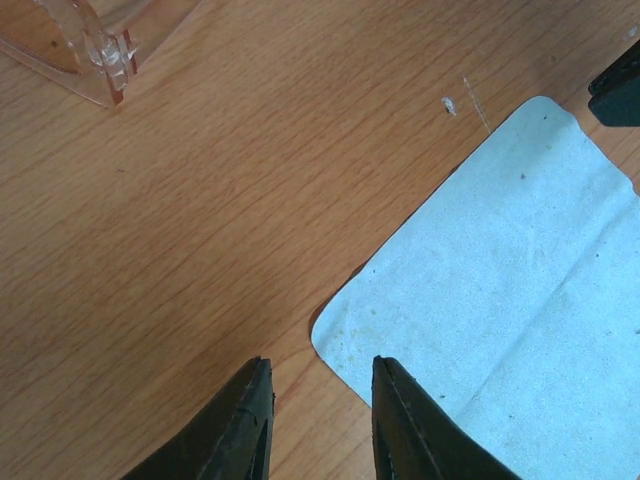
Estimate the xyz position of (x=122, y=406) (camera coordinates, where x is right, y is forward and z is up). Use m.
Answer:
(-0.060, 0.120, -0.051)

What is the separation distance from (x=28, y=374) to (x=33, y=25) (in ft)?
0.368

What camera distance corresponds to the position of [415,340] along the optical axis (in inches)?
5.52

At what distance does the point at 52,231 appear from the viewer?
0.401 feet

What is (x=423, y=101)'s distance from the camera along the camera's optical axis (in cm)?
15.1

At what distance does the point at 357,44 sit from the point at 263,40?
0.036 meters

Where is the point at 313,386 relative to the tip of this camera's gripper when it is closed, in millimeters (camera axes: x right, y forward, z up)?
(-2, 37, -14)

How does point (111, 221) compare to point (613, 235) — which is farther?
point (613, 235)

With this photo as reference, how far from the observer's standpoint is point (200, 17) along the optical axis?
0.139 m

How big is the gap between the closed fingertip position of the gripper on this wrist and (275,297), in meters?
0.044

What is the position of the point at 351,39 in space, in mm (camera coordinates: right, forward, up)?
(13, 149, 77)

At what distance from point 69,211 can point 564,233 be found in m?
0.182

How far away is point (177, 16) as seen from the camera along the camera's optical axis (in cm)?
13.6

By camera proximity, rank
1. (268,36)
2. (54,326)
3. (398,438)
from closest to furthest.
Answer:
(398,438) < (54,326) < (268,36)

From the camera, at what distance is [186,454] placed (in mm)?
55

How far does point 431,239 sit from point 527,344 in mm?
55

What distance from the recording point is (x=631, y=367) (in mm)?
155

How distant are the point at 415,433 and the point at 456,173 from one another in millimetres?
112

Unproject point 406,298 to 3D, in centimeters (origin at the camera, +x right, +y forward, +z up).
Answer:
(3.2, 14.1, -2.1)

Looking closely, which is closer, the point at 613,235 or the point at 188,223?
the point at 188,223

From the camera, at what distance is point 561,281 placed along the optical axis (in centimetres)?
15.3

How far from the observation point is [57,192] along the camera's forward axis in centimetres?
12.4

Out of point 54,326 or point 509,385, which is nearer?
point 54,326

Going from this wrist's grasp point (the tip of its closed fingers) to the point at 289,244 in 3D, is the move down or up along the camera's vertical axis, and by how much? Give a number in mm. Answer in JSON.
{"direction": "up", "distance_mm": 34}

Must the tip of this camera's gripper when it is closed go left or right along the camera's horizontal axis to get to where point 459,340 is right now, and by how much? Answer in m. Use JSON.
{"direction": "right", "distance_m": 0.051}

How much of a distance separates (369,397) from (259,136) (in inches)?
3.88

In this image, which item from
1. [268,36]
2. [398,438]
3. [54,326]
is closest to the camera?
[398,438]
